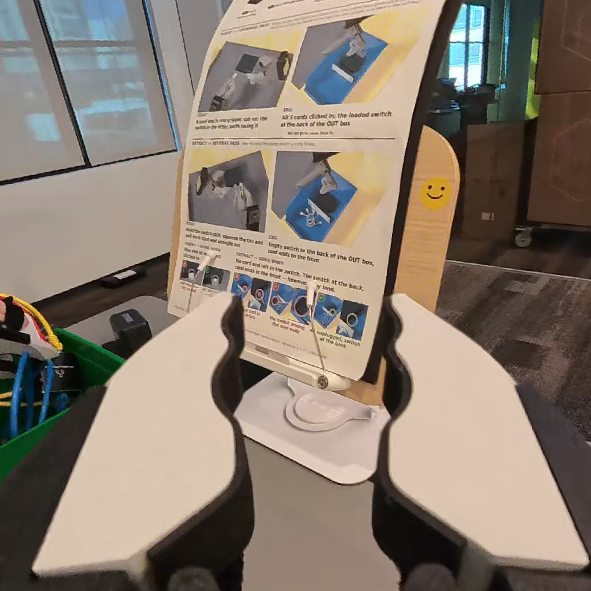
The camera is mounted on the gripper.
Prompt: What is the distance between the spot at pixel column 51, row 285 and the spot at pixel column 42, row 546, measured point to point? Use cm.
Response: 335

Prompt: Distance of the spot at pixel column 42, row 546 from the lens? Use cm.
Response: 6

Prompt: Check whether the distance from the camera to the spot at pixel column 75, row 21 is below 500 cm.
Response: yep

